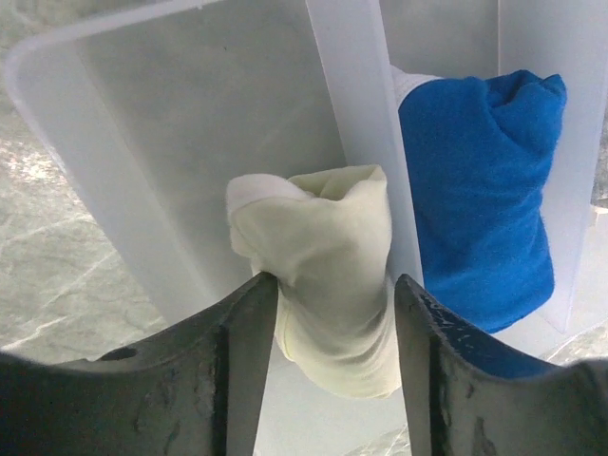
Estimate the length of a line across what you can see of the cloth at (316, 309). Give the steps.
True size ≈ 8.0 cm
Endpoints: (306, 175), (322, 386)
Apparent size = √((322 − 306)² + (386 − 175)²) = 212 px
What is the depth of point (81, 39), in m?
0.119
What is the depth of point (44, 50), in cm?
11.8
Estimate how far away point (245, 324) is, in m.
0.112
